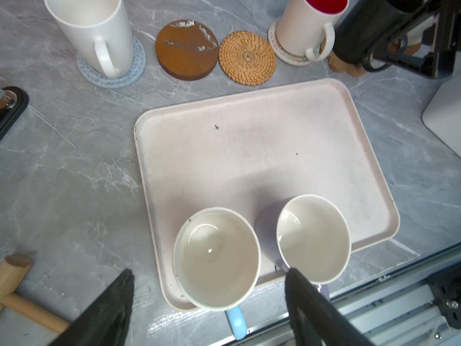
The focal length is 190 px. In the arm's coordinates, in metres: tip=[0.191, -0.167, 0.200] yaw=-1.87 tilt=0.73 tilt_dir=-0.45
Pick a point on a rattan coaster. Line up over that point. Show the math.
Rattan coaster: pixel (247, 56)
Going straight down, the gripper lands at: (190, 244)
Error right in the image ~ 0.097 m
Error up in the image ~ 0.304 m
Image right, in the arm's axes = (cos(yaw), sin(yaw)) = (cos(-1.87), sin(-1.87)) = (-0.295, -0.956)
Image up, in the arm's axes = (-sin(yaw), cos(yaw)) = (0.956, -0.295)
Move = error right * image right + error up * image up = 0.097 * (-0.295, -0.956) + 0.304 * (0.956, -0.295) = (0.262, -0.182) m
Goal = tip + move = (0.191, -0.167) + (0.262, -0.182) = (0.453, -0.349) m
Distance to move = sqrt(0.262**2 + (-0.182)**2) = 0.319 m
Lined up to begin with (within 0.02 m)? 0.319 >= 0.02, so no
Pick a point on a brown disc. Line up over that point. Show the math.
Brown disc: pixel (187, 48)
Going straight down, the gripper lands at: (190, 244)
Error right in the image ~ -0.013 m
Error up in the image ~ 0.300 m
Image right, in the arm's axes = (cos(yaw), sin(yaw)) = (cos(-1.87), sin(-1.87)) = (-0.295, -0.956)
Image up, in the arm's axes = (-sin(yaw), cos(yaw)) = (0.956, -0.295)
Move = error right * image right + error up * image up = -0.013 * (-0.295, -0.956) + 0.300 * (0.956, -0.295) = (0.291, -0.076) m
Goal = tip + move = (0.191, -0.167) + (0.291, -0.076) = (0.482, -0.243) m
Distance to move = sqrt(0.291**2 + (-0.076)**2) = 0.301 m
Lined up to begin with (within 0.02 m)? 0.301 >= 0.02, so no
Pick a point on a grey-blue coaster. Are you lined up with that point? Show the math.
Grey-blue coaster: pixel (93, 76)
Going straight down, the gripper lands at: (190, 244)
Error right in the image ~ -0.160 m
Error up in the image ~ 0.241 m
Image right, in the arm's axes = (cos(yaw), sin(yaw)) = (cos(-1.87), sin(-1.87)) = (-0.295, -0.956)
Image up, in the arm's axes = (-sin(yaw), cos(yaw)) = (0.956, -0.295)
Move = error right * image right + error up * image up = -0.160 * (-0.295, -0.956) + 0.241 * (0.956, -0.295) = (0.278, 0.082) m
Goal = tip + move = (0.191, -0.167) + (0.278, 0.082) = (0.469, -0.085) m
Distance to move = sqrt(0.278**2 + 0.082**2) = 0.290 m
Lined up (within 0.02 m)? 0.290 >= 0.02, so no
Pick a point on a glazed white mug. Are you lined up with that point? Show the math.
Glazed white mug: pixel (308, 19)
Going straight down, the gripper lands at: (190, 244)
Error right in the image ~ 0.171 m
Error up in the image ~ 0.310 m
Image right, in the arm's axes = (cos(yaw), sin(yaw)) = (cos(-1.87), sin(-1.87)) = (-0.295, -0.956)
Image up, in the arm's axes = (-sin(yaw), cos(yaw)) = (0.956, -0.295)
Move = error right * image right + error up * image up = 0.171 * (-0.295, -0.956) + 0.310 * (0.956, -0.295) = (0.246, -0.255) m
Goal = tip + move = (0.191, -0.167) + (0.246, -0.255) = (0.437, -0.422) m
Distance to move = sqrt(0.246**2 + (-0.255)**2) = 0.354 m
Lined up (within 0.02 m)? 0.354 >= 0.02, so no
